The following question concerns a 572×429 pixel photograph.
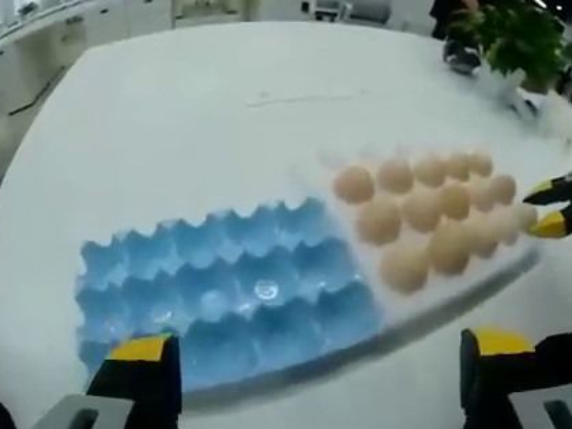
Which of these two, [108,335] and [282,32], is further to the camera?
[282,32]

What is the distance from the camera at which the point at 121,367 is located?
0.243 ft

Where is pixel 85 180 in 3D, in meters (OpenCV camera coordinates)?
(-0.272, -0.041, 0.319)

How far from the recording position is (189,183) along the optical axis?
12.92 inches

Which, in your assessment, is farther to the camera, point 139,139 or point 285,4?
point 285,4

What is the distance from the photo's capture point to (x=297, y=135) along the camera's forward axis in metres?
0.405

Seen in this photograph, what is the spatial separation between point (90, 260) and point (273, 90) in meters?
0.413

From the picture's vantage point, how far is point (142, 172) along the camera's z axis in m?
0.335

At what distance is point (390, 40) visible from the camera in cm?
86.5

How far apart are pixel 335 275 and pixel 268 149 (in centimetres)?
21.1

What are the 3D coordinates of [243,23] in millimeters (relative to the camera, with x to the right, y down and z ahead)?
(-163, -645, 827)

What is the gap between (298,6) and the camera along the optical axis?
2195 mm

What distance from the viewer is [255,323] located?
195 mm

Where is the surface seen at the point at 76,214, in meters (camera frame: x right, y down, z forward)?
(-0.255, 0.003, 0.283)

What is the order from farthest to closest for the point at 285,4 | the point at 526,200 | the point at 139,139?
1. the point at 285,4
2. the point at 139,139
3. the point at 526,200

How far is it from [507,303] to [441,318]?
0.095 m

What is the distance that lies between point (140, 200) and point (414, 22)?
295.5 cm

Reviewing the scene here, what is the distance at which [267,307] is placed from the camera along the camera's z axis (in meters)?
0.205

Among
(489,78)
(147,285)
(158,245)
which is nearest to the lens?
(147,285)

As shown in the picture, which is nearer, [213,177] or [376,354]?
[376,354]

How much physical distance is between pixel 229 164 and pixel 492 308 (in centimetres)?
35.2

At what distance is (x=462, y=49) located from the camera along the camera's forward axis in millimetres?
726

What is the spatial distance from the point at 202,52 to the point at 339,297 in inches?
26.14
